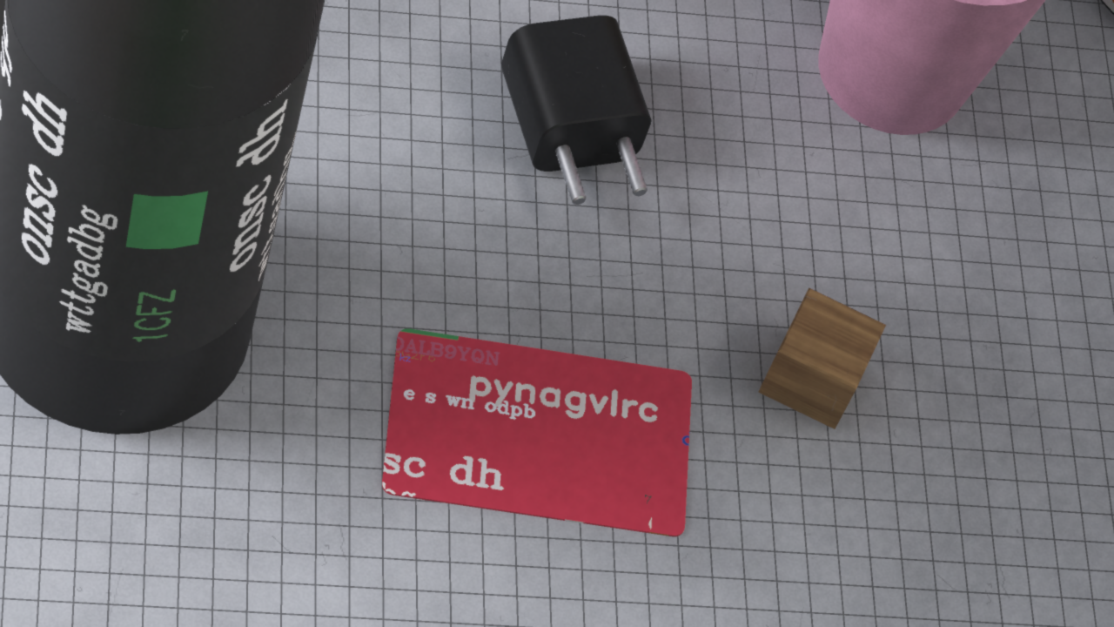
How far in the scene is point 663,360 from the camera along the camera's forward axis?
96.9 cm

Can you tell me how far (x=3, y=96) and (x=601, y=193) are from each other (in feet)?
0.73

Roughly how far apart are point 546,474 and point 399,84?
5.36 inches

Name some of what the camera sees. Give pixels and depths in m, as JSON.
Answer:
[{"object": "charger", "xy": [577, 97], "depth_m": 0.980}]

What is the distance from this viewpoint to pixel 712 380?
38.14 inches

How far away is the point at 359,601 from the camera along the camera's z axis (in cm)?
91.1

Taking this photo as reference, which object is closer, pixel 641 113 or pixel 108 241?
pixel 108 241

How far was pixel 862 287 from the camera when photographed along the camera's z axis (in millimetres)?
996

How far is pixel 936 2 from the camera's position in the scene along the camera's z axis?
3.140 feet

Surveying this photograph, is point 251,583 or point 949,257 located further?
point 949,257

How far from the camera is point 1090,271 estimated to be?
1015 mm

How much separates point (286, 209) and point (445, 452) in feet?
0.29

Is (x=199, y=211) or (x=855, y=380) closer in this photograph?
(x=199, y=211)

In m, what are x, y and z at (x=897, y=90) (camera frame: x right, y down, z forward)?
(0.102, -0.067, 1.004)

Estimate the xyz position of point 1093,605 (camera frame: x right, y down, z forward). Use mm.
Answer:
(152, 83, 954)

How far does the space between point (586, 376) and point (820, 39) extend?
5.90 inches

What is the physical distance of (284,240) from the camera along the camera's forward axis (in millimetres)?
966

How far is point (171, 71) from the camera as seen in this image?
0.78 metres
